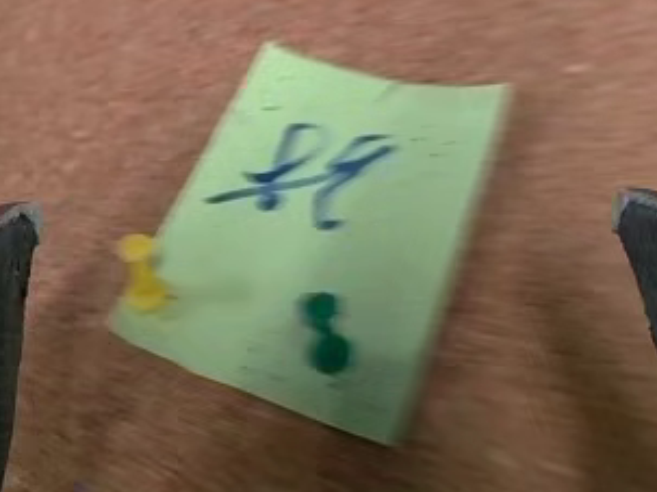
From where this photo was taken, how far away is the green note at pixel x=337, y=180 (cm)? I'd say 15.9 centimeters.
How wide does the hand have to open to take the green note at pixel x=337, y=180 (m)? That'd be about 0.051 meters.
